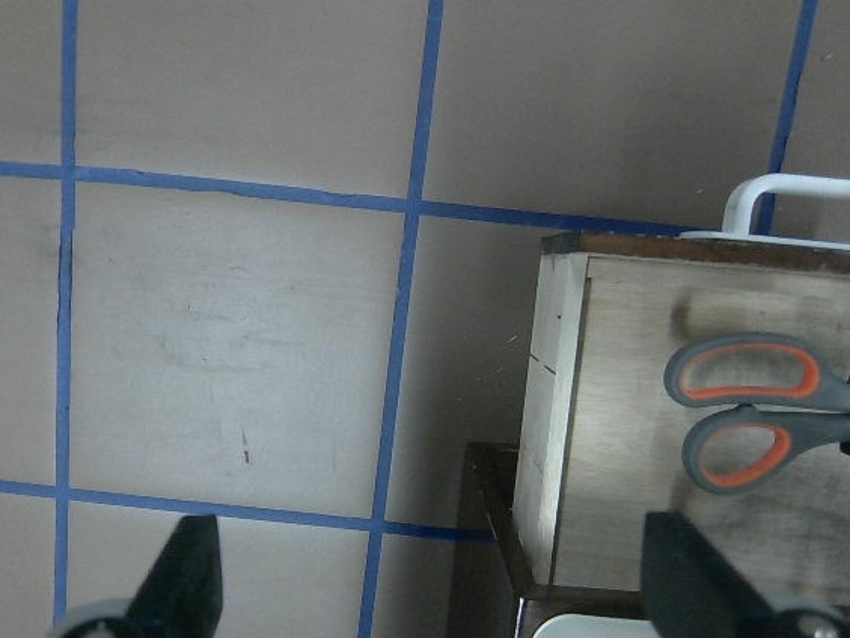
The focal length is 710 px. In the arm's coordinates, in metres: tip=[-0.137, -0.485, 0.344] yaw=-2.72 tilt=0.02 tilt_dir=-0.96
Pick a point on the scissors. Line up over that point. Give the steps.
Scissors: at (817, 388)
Spot straight below the gripper: (409, 312)
Gap right in the image ≈ 0.211 m
Gap up in the image ≈ -0.025 m
Image right, in the arm's axes = (cos(yaw), sin(yaw)) = (cos(-2.72), sin(-2.72)) = (-0.912, -0.409)
Image up, in the arm's axes = (-sin(yaw), cos(yaw)) = (0.409, -0.912)
Move = gap right * image right + gap up * image up = 0.211 * (-0.912, -0.409) + (-0.025) * (0.409, -0.912) = (-0.203, -0.063) m
New position = tip + move = (-0.137, -0.485) + (-0.203, -0.063) = (-0.340, -0.548) m
Length of the move = sqrt((-0.203)^2 + (-0.063)^2) = 0.213 m
Already lined up (within 0.02 m)? 0.213 >= 0.02, so no
